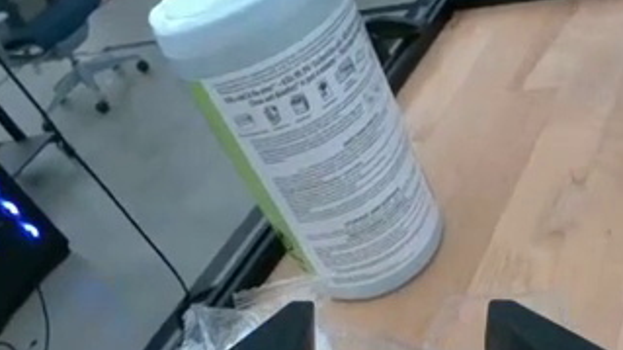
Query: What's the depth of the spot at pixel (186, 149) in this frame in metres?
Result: 2.77
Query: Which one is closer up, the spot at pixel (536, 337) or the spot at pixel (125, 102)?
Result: spot at pixel (536, 337)
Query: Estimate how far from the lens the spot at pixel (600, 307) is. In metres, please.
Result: 0.34
